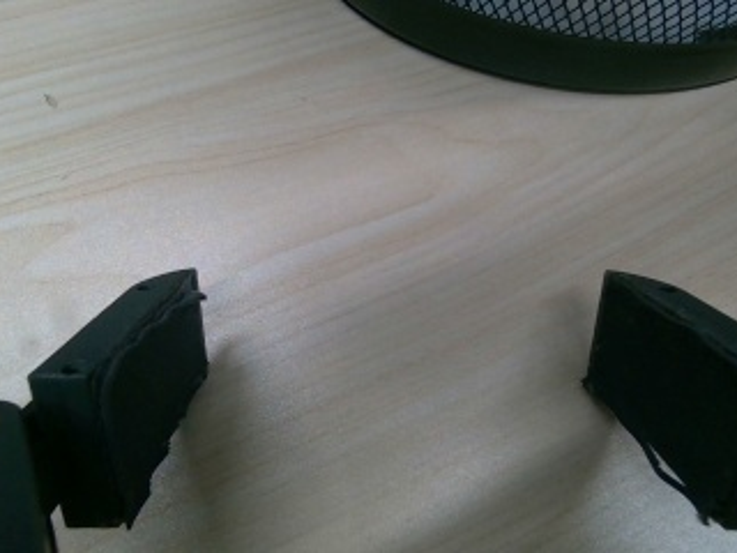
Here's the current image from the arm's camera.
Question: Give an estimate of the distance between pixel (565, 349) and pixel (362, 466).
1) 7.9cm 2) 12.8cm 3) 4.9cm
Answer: 3

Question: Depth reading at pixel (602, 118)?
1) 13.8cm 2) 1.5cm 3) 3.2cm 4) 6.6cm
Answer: 1

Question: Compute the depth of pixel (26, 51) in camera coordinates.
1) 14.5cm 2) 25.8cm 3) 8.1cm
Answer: 1

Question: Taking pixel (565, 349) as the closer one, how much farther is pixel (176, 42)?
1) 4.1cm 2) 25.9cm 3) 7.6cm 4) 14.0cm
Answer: 1

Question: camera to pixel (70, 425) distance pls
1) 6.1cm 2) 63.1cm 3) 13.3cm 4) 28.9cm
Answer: 1

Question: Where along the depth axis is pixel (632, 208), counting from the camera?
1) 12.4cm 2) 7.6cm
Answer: 1

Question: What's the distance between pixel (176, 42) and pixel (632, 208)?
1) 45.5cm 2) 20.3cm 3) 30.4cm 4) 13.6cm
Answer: 4

